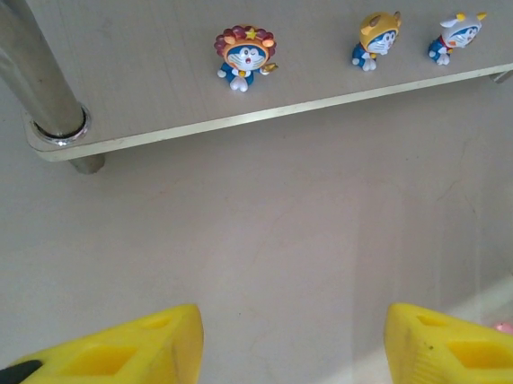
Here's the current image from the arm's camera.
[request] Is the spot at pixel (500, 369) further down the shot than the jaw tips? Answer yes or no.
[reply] Yes.
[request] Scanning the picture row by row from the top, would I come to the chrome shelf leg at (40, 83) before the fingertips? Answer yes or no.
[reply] Yes.
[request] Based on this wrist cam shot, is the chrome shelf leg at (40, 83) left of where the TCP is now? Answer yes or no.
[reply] yes
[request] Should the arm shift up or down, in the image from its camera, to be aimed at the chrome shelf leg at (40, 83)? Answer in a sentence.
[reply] For the fingers to point right at the chrome shelf leg at (40, 83), the wrist-cam view says move up.
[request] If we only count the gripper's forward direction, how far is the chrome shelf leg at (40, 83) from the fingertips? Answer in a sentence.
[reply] The forward offset of the chrome shelf leg at (40, 83) from the gripper's fingertips along the approach axis is 9.7 cm.
